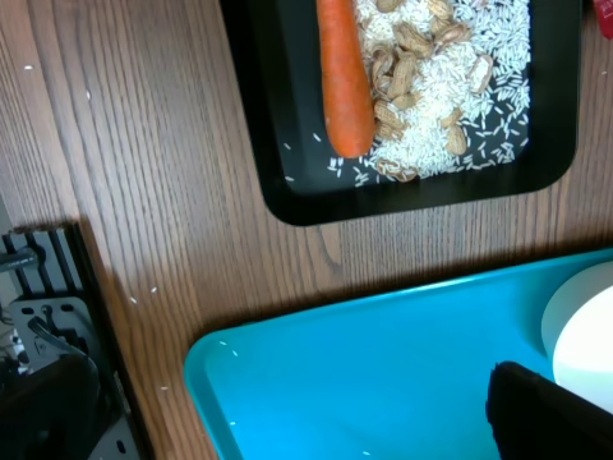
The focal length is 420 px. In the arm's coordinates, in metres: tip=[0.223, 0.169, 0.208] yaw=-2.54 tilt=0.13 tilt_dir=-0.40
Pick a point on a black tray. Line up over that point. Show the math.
Black tray: pixel (272, 32)
Going straight down, the gripper lands at: (313, 176)
Gap right in the picture ≈ -0.029 m
Gap up in the picture ≈ 0.094 m
Picture right, in the arm's axes = (cos(yaw), sin(yaw)) = (cos(-2.54), sin(-2.54)) = (-0.824, -0.566)
Picture up, in the arm's axes = (-sin(yaw), cos(yaw)) = (0.566, -0.824)
Move = gap right * picture right + gap up * picture up = -0.029 * (-0.824, -0.566) + 0.094 * (0.566, -0.824) = (0.077, -0.061) m
Target = tip + move = (0.223, 0.169) + (0.077, -0.061) = (0.300, 0.108) m
Length of the move = sqrt(0.077^2 + (-0.061)^2) = 0.098 m
Lined up before moving (within 0.02 m)? 0.098 >= 0.02, so no
